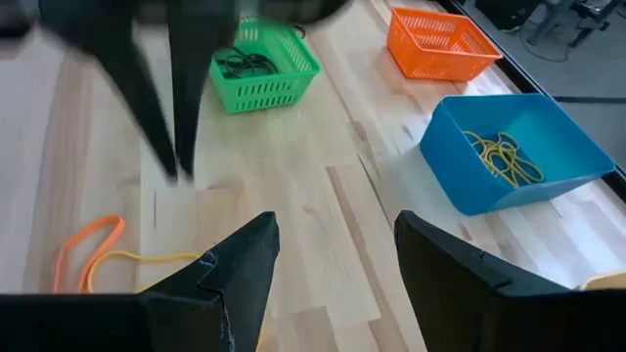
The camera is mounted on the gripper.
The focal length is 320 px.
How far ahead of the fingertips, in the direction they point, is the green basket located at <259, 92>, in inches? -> Approximately 9.7 inches.
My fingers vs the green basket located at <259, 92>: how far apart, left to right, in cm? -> I'd say 6.5 centimetres to the left.
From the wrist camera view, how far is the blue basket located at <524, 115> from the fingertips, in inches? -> 17.1 inches from the fingertips.
